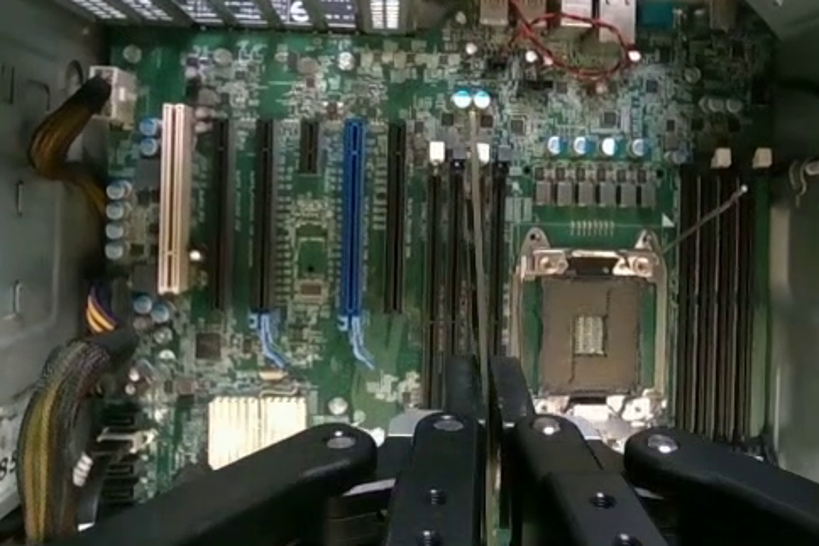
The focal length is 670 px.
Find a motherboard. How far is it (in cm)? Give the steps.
Pixel: (290, 229)
Edges: (109, 264), (689, 228)
Size in pixels = √((689 - 109)² + (264 - 228)²) = 581 px
Real size ≈ 28.1 cm
Distance = focal length × real size / size in pixels = 670 × 28.1 / 581 = 32.4 cm
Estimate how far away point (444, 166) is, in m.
0.321
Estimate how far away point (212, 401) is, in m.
0.313
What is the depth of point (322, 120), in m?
0.322
